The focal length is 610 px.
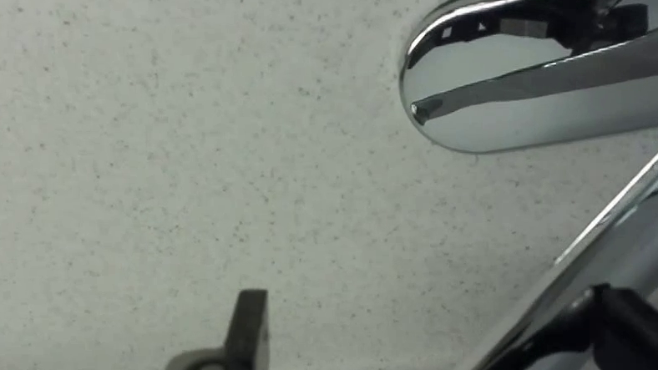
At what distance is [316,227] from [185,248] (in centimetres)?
6.7

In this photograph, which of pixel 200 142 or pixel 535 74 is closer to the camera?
pixel 535 74

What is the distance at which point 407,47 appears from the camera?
22.5 cm

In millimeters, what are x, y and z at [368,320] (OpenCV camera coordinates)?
(19, 66, 296)

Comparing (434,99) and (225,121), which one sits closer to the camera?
(434,99)

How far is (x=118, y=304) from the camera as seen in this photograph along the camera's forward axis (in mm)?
318

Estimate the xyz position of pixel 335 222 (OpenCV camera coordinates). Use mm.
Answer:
(3, 17, 272)

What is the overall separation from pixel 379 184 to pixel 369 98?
1.50 inches

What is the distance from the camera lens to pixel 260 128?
0.26 meters

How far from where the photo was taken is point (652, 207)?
167 millimetres

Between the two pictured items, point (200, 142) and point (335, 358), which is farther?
point (335, 358)

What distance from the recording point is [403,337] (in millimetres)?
298

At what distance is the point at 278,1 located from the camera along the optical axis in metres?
0.23

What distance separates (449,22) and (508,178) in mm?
69

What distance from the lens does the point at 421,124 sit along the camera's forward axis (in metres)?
0.24

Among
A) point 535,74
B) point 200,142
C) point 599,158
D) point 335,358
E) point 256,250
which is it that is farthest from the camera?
point 335,358

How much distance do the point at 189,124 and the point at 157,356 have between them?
0.477 feet

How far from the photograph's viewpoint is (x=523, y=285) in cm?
27.3

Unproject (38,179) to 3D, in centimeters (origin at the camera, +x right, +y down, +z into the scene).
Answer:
(-13.7, -0.3, 28.6)

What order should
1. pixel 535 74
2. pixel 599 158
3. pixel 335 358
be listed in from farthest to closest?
pixel 335 358
pixel 599 158
pixel 535 74

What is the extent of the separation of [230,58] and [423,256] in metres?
0.12

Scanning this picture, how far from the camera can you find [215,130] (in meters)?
0.26

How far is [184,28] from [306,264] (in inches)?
4.61
